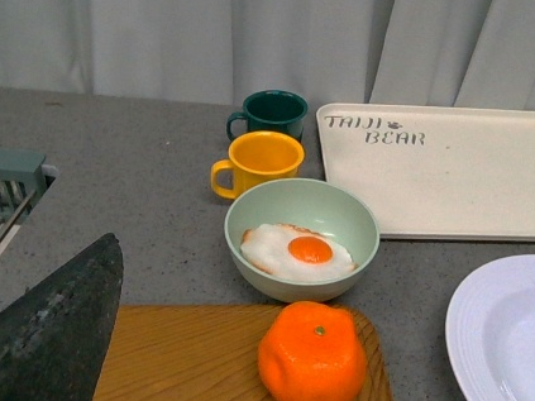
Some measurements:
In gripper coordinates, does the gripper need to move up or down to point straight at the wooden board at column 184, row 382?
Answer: down
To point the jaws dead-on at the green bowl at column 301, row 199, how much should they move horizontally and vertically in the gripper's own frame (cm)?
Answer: 0.9 cm to the right, 21.3 cm down
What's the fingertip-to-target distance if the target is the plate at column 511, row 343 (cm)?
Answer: 37.3 cm
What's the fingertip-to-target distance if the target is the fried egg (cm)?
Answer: 35.7 cm
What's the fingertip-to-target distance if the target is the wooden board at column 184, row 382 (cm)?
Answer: 30.2 cm
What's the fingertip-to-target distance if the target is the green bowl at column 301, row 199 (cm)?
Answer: 39.3 cm
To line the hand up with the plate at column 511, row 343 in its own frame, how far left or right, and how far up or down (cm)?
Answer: 17.5 cm to the right, 26.3 cm down
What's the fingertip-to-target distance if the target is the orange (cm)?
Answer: 24.2 cm
